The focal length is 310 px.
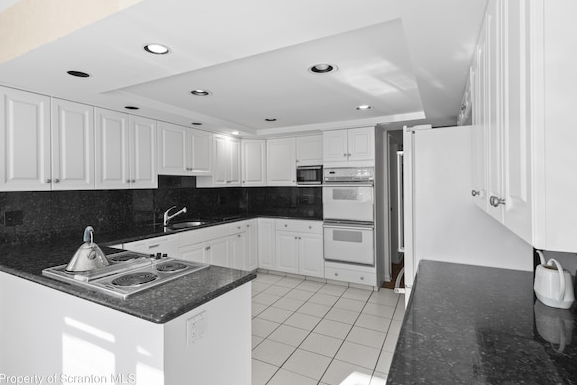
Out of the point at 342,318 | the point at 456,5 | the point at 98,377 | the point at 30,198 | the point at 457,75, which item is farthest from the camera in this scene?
the point at 342,318

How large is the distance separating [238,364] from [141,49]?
1835 millimetres

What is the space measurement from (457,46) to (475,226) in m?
1.08

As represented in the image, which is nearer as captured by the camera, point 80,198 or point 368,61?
point 368,61

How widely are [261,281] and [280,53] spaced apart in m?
3.39

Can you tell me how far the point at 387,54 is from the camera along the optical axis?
82.1 inches

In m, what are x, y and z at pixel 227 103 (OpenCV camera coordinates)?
(-0.65, -0.94, 3.21)

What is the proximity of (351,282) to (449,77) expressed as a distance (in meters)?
3.03

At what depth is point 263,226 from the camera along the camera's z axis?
490 cm

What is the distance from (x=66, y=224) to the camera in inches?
116

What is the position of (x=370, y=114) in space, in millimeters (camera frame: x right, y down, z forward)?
(998, -958, 3803)

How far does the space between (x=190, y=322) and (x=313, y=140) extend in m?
3.69

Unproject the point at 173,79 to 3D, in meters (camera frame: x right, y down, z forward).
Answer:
(-0.95, -0.93, 2.49)

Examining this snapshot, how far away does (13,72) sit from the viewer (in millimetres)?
1984

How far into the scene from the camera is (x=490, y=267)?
196 centimetres

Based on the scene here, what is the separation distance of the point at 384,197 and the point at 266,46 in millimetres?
3512

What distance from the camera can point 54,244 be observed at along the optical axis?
265cm

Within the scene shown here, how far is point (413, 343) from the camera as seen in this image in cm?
113

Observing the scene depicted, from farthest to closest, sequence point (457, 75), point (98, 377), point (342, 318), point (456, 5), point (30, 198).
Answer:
point (342, 318) → point (30, 198) → point (457, 75) → point (98, 377) → point (456, 5)

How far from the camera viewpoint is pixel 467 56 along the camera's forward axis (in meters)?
1.71

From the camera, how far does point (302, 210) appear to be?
17.1ft

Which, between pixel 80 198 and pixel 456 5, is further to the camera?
pixel 80 198

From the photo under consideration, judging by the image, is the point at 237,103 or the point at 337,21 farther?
the point at 237,103
